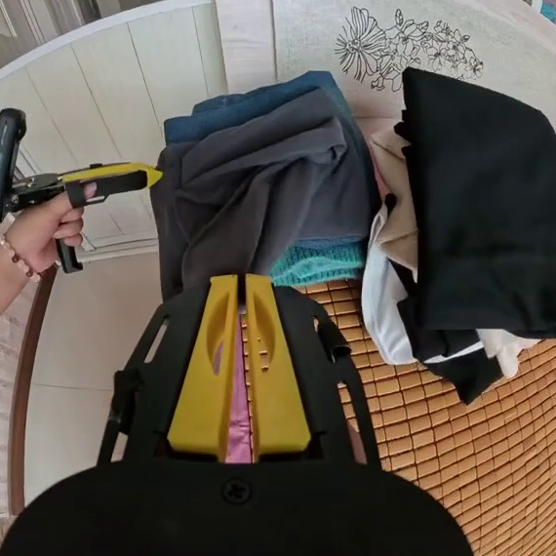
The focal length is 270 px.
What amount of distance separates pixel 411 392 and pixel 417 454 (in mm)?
112

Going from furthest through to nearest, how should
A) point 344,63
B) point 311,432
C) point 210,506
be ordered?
point 344,63 → point 311,432 → point 210,506

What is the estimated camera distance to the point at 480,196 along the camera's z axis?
0.811 ft

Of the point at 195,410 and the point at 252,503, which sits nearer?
the point at 252,503

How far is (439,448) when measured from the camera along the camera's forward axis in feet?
1.276

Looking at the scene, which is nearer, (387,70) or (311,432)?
(311,432)

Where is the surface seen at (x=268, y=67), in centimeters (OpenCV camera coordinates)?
(-0.6, -45.8, 49.6)

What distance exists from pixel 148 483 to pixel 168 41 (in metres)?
0.800

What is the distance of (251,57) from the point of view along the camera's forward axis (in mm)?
474

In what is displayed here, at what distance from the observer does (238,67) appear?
1.616 feet

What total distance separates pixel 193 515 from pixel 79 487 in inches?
0.98

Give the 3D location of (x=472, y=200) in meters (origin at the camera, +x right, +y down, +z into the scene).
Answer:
(0.213, -0.081, 0.250)

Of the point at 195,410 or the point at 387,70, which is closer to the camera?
the point at 195,410

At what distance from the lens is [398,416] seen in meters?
0.426

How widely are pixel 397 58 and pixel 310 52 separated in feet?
0.661

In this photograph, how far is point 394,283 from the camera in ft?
1.251

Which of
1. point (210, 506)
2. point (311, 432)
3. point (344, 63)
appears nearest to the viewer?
point (210, 506)

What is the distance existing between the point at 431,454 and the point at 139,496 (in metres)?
0.530

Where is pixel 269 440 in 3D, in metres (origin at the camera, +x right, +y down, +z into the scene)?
(-0.001, 0.039, 0.059)

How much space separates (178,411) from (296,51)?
657 millimetres

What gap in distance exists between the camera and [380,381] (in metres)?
0.459

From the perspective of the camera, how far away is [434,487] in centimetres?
35.1

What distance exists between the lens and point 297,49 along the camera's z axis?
0.463 m
